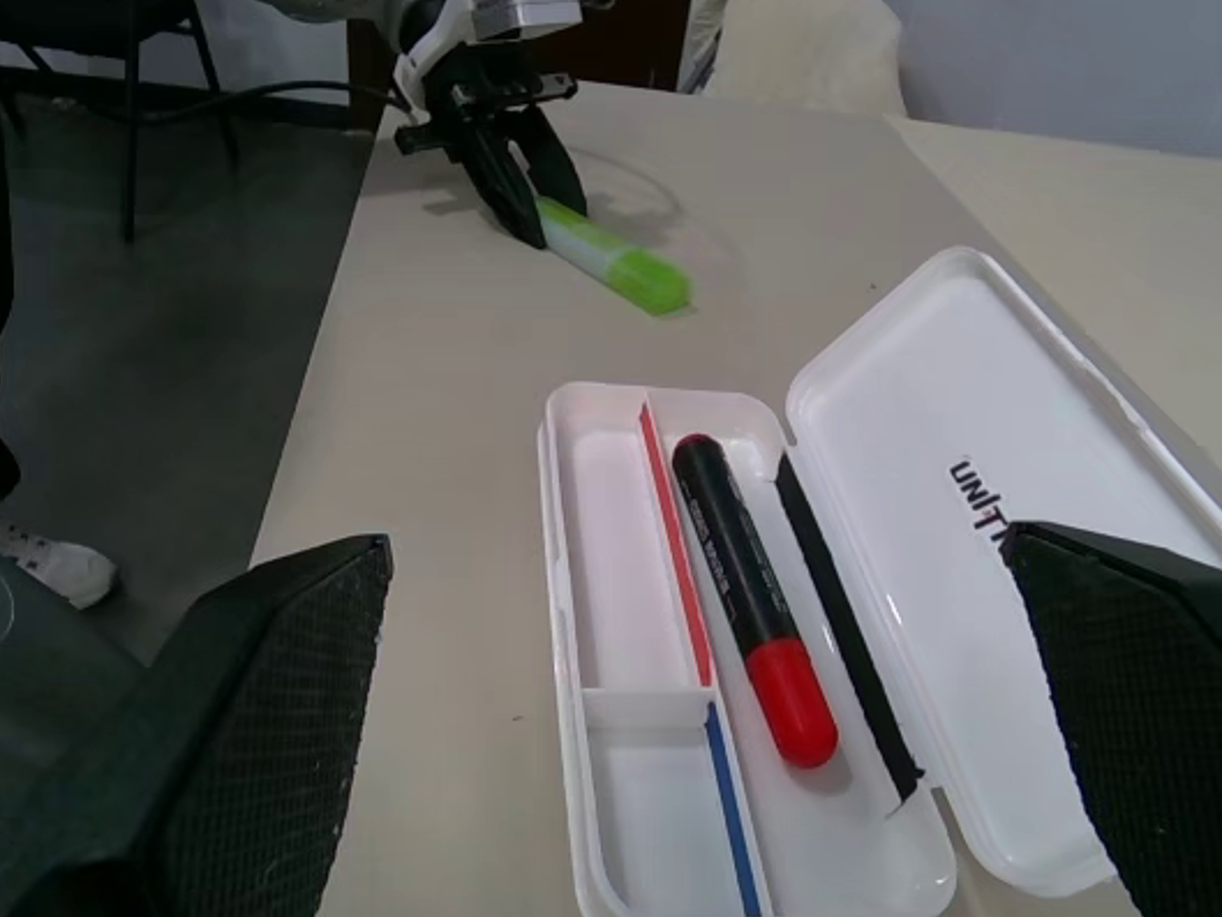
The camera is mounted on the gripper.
[request] how big is the red cap @ column 798, row 714 lengthwise
1) 0.098 metres
2) 0.034 metres
3) 0.049 metres
4) 0.069 metres
[reply] 2
[request] I need the width of the red marker @ column 777, row 666. Use m.
[reply] 0.016 metres
[request] Determine the distance from the green marker @ column 634, row 273 to the red marker @ column 777, row 666.
1) 0.125 metres
2) 0.234 metres
3) 0.067 metres
4) 0.439 metres
[reply] 2
[request] Grasp planning: width of the red cap @ column 798, row 714? Use m.
[reply] 0.016 metres
[request] What's farther from the viewpoint: the red marker @ column 777, row 666 or the green marker @ column 634, row 273?
1) the red marker
2) the green marker
[reply] 2
